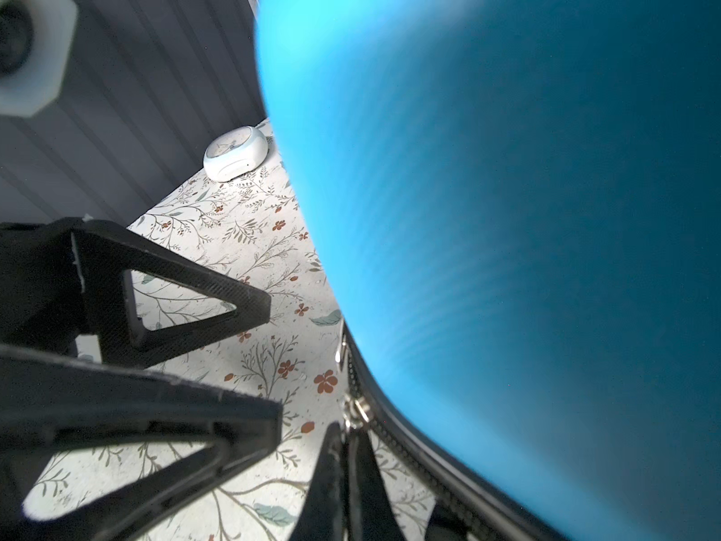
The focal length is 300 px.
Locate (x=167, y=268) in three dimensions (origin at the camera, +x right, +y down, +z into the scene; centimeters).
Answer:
(-8.1, -0.1, 12.3)

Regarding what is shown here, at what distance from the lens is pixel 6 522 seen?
0.213 ft

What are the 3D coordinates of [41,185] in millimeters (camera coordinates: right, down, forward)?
(-464, -117, 418)

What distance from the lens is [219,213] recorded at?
409 millimetres

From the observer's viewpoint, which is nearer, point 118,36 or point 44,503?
point 44,503

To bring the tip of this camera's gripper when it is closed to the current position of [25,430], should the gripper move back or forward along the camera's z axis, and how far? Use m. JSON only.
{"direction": "back", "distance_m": 0.043}

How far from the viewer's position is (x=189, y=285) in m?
0.13

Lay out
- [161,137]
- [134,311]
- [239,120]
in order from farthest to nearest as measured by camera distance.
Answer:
[239,120]
[161,137]
[134,311]

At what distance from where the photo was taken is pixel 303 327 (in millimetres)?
249

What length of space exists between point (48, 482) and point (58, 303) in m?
0.21

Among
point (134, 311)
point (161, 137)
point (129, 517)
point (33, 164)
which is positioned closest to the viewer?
point (129, 517)

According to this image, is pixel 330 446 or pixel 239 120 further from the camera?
pixel 239 120

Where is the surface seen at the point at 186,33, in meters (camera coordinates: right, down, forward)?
(-0.300, -0.384, 0.503)

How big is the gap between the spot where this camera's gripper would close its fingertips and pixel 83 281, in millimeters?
119

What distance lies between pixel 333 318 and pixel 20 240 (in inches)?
7.16

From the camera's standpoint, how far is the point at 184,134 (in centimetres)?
54.4

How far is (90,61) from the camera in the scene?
0.42 meters

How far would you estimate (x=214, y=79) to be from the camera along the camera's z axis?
558mm

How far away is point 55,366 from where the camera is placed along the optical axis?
0.06 m

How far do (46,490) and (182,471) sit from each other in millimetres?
262

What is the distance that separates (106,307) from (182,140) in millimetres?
532

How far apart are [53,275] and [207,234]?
0.972 ft

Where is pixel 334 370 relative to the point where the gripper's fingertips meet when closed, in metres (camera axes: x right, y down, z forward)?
(-0.014, 0.018, 0.123)

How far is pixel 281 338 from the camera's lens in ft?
0.82

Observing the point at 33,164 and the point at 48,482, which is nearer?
the point at 48,482

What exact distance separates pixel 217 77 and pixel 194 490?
2.191 ft

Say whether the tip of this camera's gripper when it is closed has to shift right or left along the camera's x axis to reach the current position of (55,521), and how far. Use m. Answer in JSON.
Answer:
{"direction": "left", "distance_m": 0.069}
